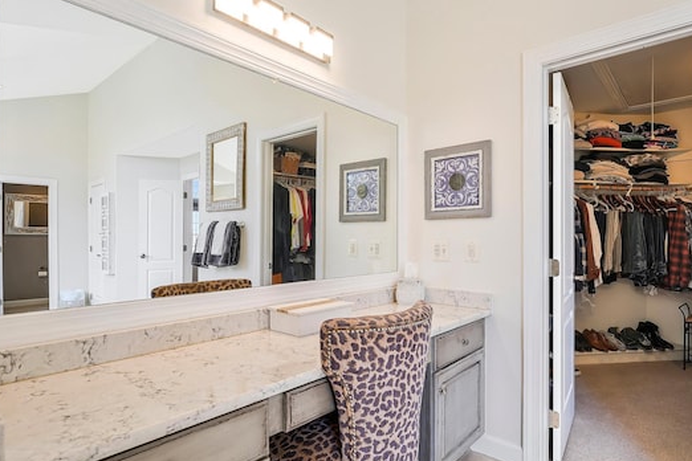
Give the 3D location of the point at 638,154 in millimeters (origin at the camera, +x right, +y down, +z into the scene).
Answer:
(2717, -706, 3568)

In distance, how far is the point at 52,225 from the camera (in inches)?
50.6

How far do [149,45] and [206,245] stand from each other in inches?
29.1

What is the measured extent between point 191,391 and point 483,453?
1765 millimetres

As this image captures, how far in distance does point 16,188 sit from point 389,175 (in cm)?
174

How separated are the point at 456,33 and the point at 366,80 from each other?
0.60m

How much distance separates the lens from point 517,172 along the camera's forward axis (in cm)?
203

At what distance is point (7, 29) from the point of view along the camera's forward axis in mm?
1147

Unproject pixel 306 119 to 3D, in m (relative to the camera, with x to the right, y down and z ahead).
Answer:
(-0.19, -0.54, 1.98)

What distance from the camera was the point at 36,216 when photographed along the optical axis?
1231 mm

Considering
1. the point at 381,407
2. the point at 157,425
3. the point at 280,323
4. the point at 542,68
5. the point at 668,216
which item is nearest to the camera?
the point at 157,425

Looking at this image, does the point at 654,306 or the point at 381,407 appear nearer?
the point at 381,407

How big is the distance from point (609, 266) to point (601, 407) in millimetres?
1325

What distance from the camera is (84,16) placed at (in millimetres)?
1303

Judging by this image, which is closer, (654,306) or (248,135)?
(248,135)

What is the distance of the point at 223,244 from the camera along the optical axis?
165cm

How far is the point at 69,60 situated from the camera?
1325mm

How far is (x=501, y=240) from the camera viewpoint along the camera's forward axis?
6.84 ft

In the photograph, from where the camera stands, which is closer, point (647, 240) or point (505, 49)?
point (505, 49)

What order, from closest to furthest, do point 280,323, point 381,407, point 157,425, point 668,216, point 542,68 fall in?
point 157,425 → point 381,407 → point 280,323 → point 542,68 → point 668,216

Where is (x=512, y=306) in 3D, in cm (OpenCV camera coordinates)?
(88, 40, 203)

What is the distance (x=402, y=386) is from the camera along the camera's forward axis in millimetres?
1273

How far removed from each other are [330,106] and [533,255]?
4.22 ft
